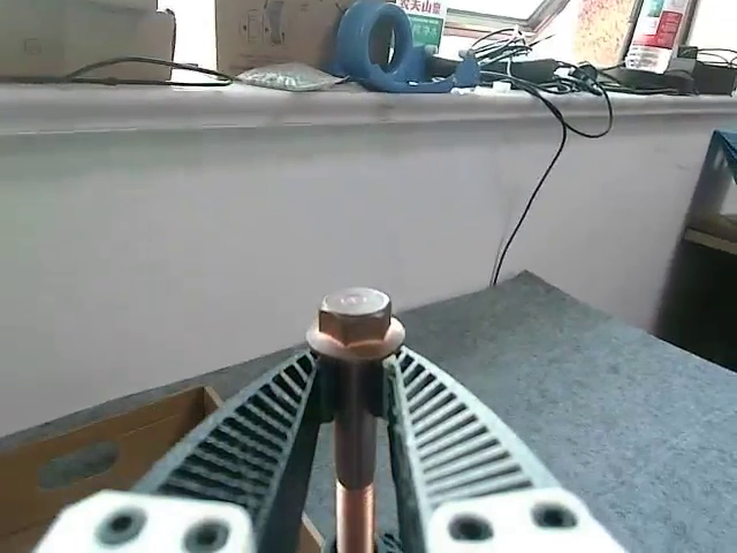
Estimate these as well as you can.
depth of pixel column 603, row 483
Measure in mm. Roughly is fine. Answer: 410 mm, roughly.
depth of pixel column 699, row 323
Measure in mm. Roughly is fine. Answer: 1281 mm, roughly.
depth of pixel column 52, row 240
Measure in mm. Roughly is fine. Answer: 378 mm, roughly.
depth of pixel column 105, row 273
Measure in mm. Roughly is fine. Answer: 411 mm, roughly.
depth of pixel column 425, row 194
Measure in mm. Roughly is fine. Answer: 597 mm, roughly.
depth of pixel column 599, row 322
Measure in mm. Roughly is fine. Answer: 667 mm, roughly.
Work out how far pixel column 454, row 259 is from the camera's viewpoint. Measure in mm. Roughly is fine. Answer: I'd say 675 mm.
